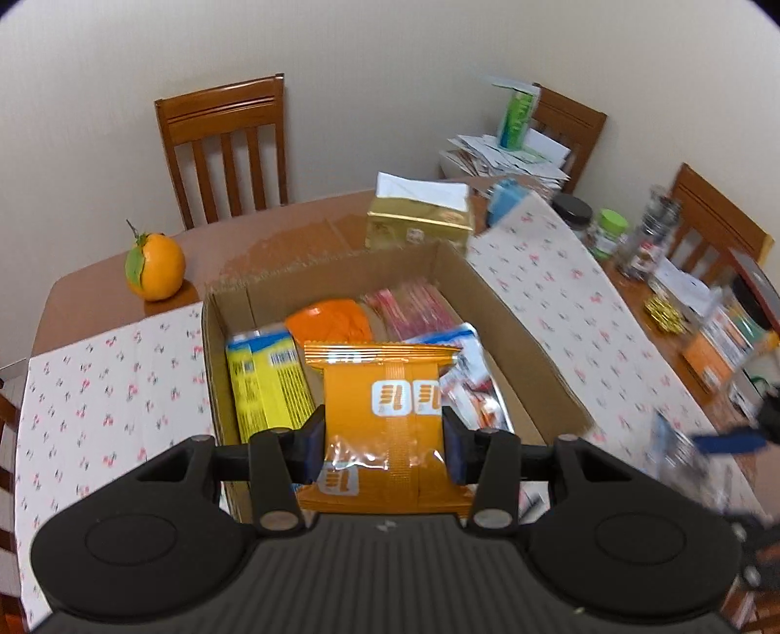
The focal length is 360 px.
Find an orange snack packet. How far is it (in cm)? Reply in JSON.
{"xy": [331, 320], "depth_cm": 34.7}
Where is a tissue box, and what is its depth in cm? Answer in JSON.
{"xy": [396, 221], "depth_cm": 43.6}
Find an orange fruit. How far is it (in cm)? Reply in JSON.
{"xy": [155, 260], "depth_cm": 35.2}
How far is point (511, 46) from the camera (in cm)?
103.9
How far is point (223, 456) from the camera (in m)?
0.089
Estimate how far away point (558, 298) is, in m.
0.438
